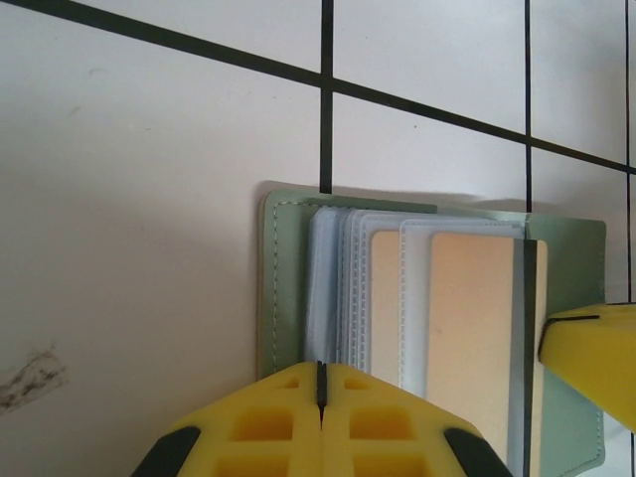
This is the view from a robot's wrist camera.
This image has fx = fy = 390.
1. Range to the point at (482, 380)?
4.6in
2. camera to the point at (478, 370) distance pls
4.6in
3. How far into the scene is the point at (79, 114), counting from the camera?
2.9in
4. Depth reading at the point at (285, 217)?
3.8in
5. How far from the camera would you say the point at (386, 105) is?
4.6in
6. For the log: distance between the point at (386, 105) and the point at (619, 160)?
6.6in
